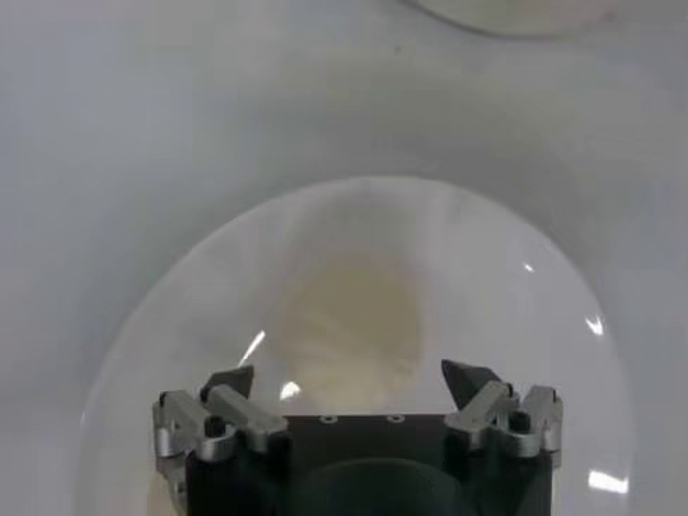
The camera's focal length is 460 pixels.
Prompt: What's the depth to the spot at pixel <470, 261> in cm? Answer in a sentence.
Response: The camera's distance to the spot at pixel <470, 261> comes out to 26.6 cm.

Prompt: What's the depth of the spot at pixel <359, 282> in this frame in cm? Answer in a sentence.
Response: The camera's distance to the spot at pixel <359, 282> comes out to 25.1 cm.

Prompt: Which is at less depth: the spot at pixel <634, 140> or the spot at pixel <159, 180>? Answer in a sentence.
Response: Of the spot at pixel <159, 180> and the spot at pixel <634, 140>, the one nearer the lens is the spot at pixel <159, 180>.

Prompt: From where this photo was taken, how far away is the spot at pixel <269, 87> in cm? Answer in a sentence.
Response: The spot at pixel <269, 87> appears at a camera distance of 25.0 cm.

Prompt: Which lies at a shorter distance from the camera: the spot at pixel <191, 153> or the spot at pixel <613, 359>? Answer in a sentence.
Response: Between the spot at pixel <191, 153> and the spot at pixel <613, 359>, the one more in the foreground is the spot at pixel <191, 153>.

